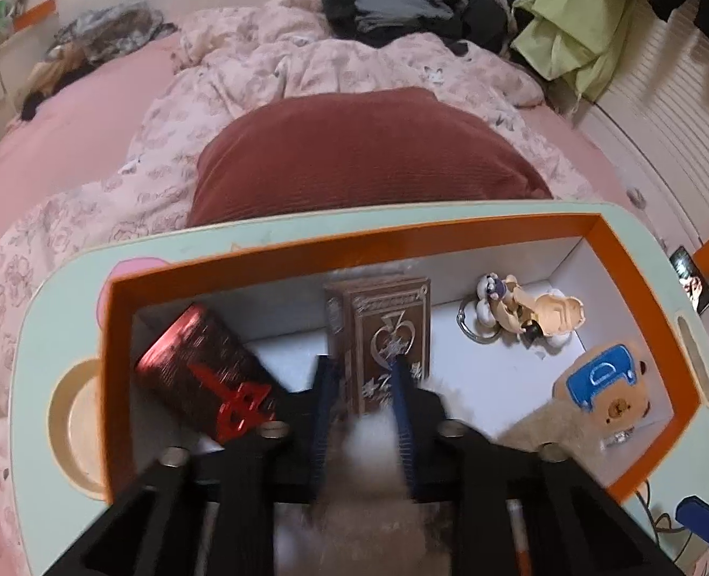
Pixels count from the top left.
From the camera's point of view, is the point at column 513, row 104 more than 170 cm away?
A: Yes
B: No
B
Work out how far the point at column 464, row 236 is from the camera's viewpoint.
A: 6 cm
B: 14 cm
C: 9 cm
B
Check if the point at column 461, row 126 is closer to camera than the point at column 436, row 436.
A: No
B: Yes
A
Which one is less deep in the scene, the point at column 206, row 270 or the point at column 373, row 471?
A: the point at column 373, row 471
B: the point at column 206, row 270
B
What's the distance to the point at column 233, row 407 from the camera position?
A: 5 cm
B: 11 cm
B
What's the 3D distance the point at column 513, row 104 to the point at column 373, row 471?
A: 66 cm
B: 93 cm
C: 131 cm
B
